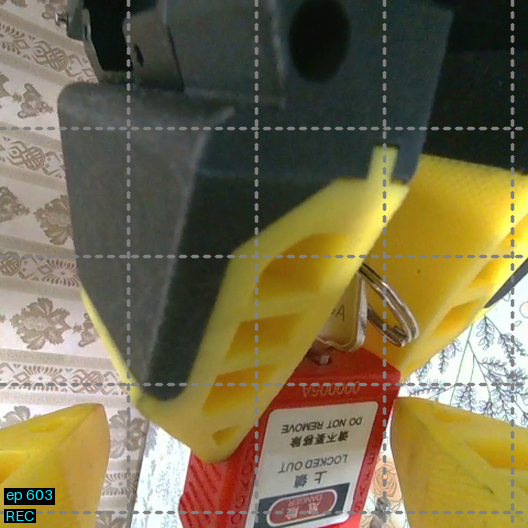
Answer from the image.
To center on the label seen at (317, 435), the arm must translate right.
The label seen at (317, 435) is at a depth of 83 millimeters.
